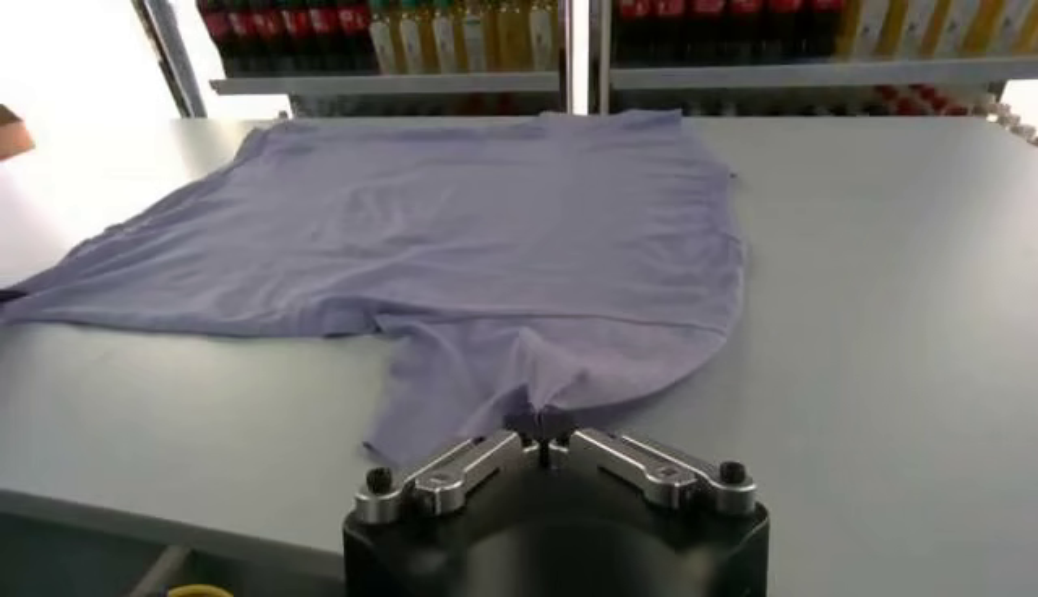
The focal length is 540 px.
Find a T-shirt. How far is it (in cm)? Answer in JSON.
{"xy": [472, 227], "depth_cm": 45.8}
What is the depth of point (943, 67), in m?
0.975
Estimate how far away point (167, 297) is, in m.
0.401
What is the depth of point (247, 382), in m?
0.326
